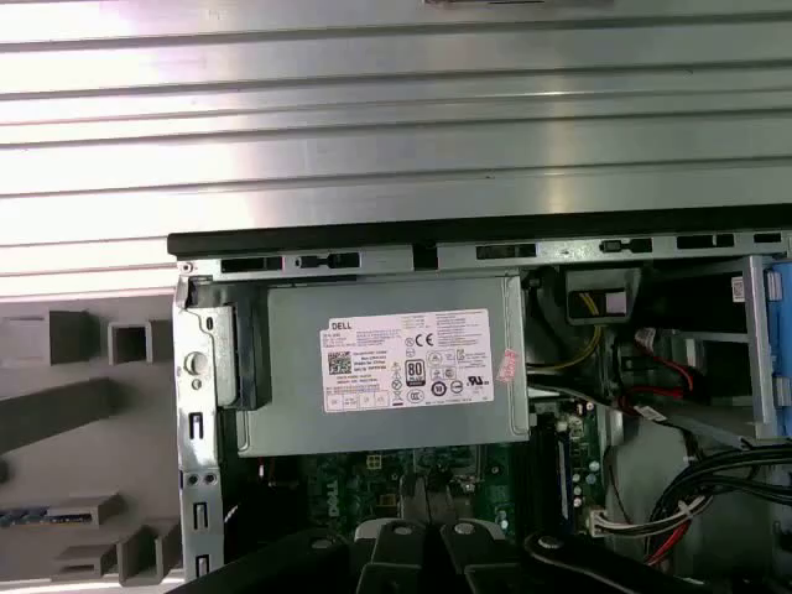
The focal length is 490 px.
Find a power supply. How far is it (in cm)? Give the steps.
Pixel: (396, 364)
Opposite edges: (271, 370), (523, 354)
Size in the image = sqrt((523 - 271)^2 + (370 - 354)^2) = 253 px
Actual size: about 11.5 cm
Depth = focal length * actual size / size in the image = 490 * 11.5 / 253 = 22.3 cm
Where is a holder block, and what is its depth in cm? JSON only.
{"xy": [74, 410], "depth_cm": 33.2}
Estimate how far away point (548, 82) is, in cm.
39.2
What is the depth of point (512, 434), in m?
0.224
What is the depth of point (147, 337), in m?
0.336
